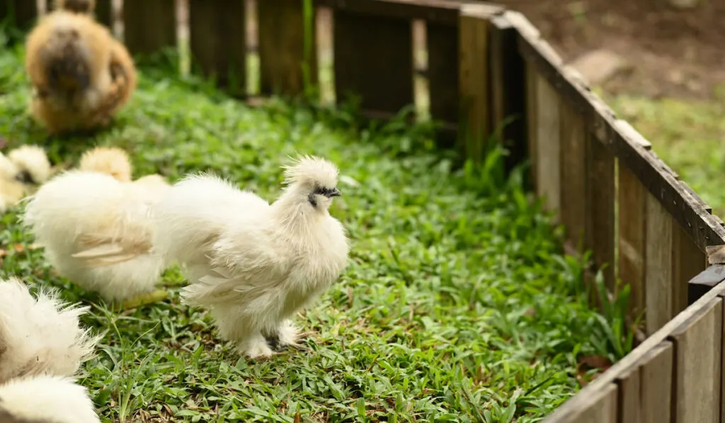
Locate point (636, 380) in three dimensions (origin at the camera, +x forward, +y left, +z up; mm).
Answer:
(2871, -825, -510)

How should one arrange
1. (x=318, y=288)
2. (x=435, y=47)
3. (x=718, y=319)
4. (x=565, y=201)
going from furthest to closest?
(x=435, y=47) → (x=565, y=201) → (x=318, y=288) → (x=718, y=319)

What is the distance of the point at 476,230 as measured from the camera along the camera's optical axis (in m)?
6.15

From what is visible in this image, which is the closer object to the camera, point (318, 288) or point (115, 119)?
point (318, 288)

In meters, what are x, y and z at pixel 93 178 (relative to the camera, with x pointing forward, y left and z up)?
(4.44, 1.26, 0.15)

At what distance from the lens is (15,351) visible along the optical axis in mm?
3414

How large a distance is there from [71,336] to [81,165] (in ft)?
5.01

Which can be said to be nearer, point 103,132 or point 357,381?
point 357,381

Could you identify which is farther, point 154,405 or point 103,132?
point 103,132

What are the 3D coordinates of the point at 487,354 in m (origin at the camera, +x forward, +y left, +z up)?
(4.68, -0.61, -0.70)

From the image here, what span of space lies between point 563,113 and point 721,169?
225 centimetres

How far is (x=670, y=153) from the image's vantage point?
7762mm

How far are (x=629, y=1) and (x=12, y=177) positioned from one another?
7.63m

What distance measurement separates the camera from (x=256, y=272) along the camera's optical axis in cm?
380

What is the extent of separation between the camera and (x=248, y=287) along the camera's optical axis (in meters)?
3.83

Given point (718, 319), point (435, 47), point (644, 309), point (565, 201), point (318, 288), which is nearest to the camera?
point (718, 319)

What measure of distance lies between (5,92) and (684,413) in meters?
5.72

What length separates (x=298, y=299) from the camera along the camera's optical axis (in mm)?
3918

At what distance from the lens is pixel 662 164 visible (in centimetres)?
444

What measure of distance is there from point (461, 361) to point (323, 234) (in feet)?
3.46

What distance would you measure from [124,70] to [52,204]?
246cm

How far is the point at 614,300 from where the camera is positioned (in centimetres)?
514

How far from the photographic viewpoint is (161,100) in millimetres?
7137
